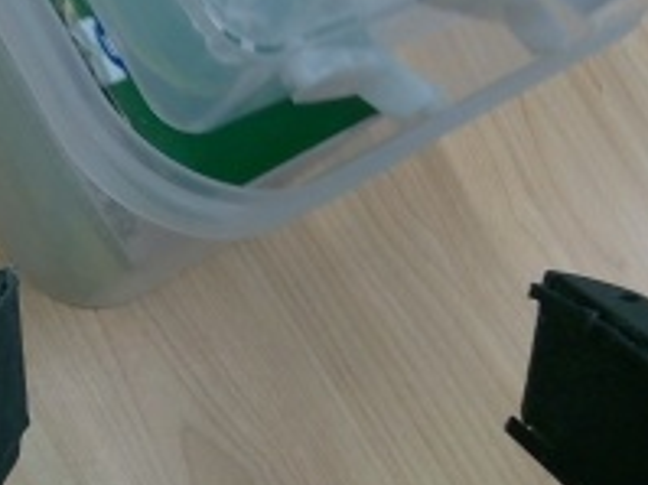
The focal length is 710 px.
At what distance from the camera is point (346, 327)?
0.825ft

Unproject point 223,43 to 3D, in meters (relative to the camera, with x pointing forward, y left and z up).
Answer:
(0.154, 0.022, 0.043)

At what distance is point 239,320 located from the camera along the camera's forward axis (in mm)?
229

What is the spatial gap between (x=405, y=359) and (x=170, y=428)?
0.094 metres

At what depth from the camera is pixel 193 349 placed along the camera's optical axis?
0.217 metres

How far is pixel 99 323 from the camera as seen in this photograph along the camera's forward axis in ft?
0.664

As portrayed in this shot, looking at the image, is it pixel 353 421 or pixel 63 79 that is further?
pixel 353 421

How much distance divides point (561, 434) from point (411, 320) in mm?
173

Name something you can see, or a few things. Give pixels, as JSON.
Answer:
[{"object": "box", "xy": [79, 183]}]

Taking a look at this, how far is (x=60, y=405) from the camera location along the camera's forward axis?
189mm

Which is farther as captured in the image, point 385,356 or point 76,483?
point 385,356

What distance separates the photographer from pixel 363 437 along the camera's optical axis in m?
0.241

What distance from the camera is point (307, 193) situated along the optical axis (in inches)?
5.63

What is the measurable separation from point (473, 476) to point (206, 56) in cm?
18.2

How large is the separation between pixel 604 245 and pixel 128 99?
0.844 feet

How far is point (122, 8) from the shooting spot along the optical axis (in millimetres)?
147

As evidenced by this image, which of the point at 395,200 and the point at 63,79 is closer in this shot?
the point at 63,79

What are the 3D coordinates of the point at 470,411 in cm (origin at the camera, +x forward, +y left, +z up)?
(27.0, -5.3, -6.3)
